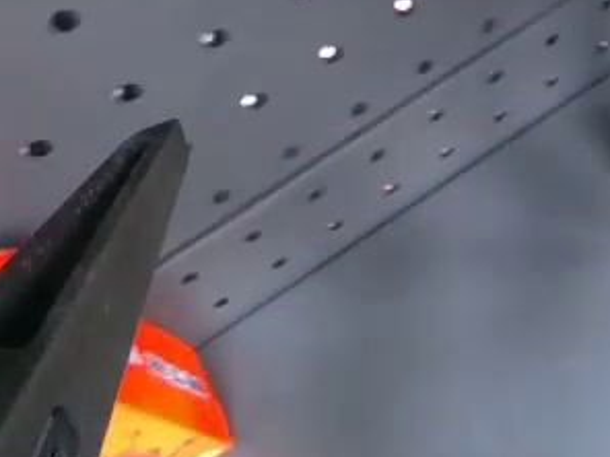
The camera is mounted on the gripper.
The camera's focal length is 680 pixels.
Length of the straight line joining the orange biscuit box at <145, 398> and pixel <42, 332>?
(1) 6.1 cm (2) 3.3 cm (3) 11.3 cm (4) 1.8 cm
3

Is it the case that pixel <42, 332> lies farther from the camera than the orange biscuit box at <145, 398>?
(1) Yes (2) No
2

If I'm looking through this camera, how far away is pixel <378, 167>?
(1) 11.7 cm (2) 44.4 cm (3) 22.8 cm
3

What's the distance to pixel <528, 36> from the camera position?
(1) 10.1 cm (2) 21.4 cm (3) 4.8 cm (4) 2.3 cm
2

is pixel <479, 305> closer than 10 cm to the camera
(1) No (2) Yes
1

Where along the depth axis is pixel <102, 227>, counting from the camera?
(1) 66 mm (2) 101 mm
2

